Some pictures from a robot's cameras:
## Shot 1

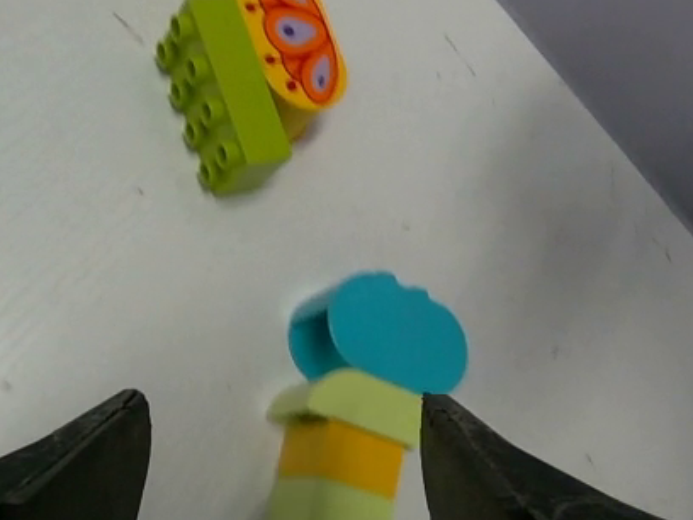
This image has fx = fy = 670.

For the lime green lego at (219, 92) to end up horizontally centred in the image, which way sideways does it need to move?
Right.
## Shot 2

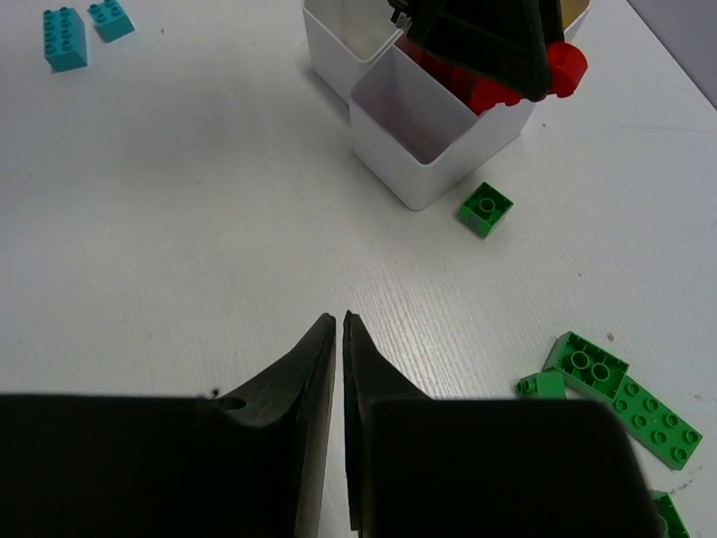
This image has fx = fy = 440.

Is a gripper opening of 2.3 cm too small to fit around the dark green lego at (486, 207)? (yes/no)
Yes.
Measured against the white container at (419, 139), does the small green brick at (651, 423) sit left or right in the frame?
Right.
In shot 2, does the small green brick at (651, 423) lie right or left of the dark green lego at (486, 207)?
Right.
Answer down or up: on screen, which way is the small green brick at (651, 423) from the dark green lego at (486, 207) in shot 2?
Down.
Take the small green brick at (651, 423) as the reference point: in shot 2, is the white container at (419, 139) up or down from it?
Up.
